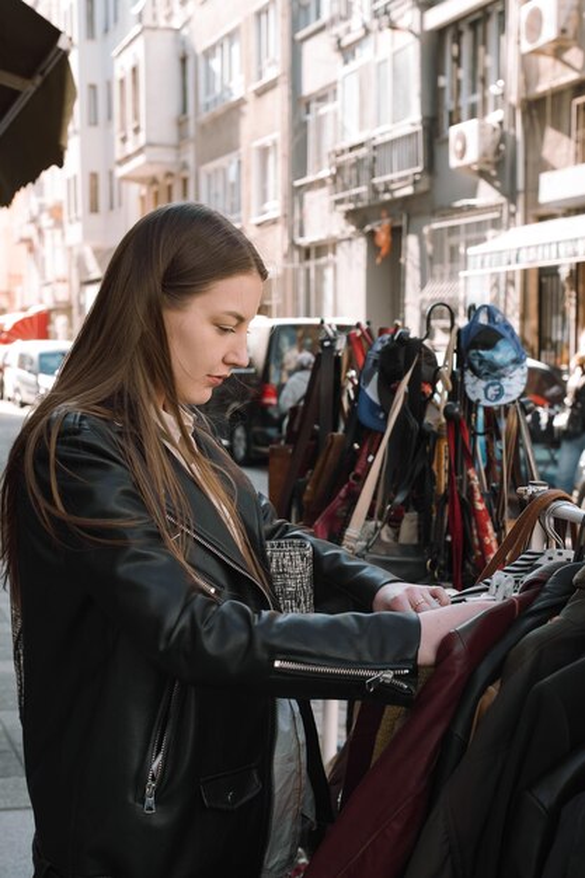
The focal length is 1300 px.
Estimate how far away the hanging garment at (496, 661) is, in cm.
182.3
